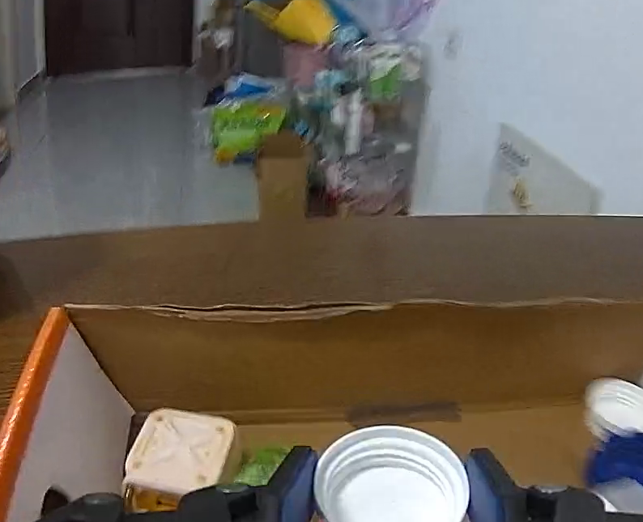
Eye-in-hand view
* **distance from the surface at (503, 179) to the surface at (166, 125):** 228.1 centimeters.
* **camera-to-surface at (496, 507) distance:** 10.3 centimeters.
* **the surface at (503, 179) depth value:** 142.8 centimeters.
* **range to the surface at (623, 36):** 97.9 centimeters.
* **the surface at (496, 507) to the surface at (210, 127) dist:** 266.9 centimeters.
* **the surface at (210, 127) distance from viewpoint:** 263.8 centimeters.
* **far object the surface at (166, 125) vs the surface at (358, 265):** The surface at (166, 125).
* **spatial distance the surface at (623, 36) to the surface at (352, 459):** 111.2 centimeters.
